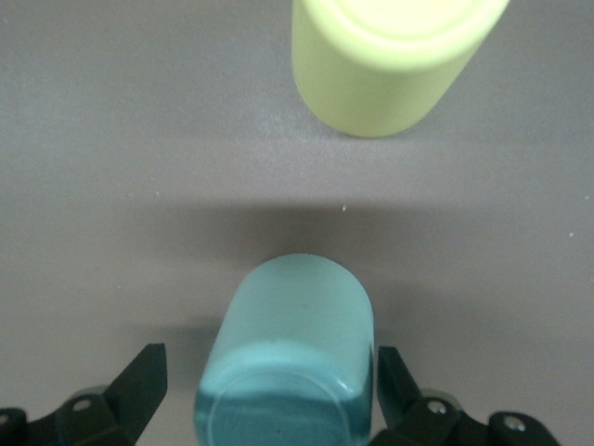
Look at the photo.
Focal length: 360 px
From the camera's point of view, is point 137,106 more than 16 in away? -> No.
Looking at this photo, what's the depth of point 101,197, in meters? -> 0.188 m.
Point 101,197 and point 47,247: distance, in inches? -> 1.7 in.
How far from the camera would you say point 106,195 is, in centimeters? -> 18.8 cm.
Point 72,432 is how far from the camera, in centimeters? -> 9.5 cm.
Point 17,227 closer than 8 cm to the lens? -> No.
